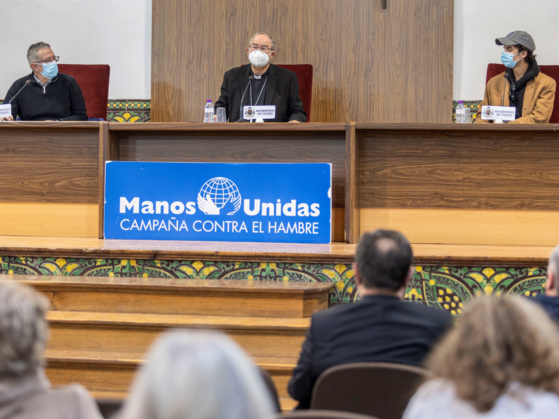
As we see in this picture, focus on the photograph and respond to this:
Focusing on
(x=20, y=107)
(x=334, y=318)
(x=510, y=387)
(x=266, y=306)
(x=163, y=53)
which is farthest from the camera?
(x=163, y=53)

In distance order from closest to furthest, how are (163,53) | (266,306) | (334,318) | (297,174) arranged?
(334,318)
(266,306)
(297,174)
(163,53)

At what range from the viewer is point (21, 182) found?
6905 mm

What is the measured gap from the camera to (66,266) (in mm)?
5413

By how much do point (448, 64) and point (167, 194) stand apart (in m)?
4.14

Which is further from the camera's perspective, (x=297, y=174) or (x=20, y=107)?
(x=20, y=107)

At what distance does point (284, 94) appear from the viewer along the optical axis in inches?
330

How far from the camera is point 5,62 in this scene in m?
10.6

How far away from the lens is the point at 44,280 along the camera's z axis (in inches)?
197

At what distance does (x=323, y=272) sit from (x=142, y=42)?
5639mm

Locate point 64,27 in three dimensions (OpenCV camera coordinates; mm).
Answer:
(-1858, -1570, 10490)

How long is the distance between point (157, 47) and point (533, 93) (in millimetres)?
3708

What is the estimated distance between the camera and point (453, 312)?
504cm

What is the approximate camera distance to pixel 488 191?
6340 mm

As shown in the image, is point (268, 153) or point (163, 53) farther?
point (163, 53)

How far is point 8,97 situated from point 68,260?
3.37 meters

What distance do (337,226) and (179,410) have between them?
5.35 metres

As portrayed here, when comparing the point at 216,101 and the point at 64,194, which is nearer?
the point at 64,194

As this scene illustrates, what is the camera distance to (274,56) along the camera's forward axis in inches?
391

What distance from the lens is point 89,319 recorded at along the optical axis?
15.3ft

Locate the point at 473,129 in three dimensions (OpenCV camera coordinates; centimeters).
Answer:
(100, -41, 625)

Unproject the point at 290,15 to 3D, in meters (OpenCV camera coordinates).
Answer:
(0.09, -1.57, 9.84)

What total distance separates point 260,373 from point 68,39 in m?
8.31
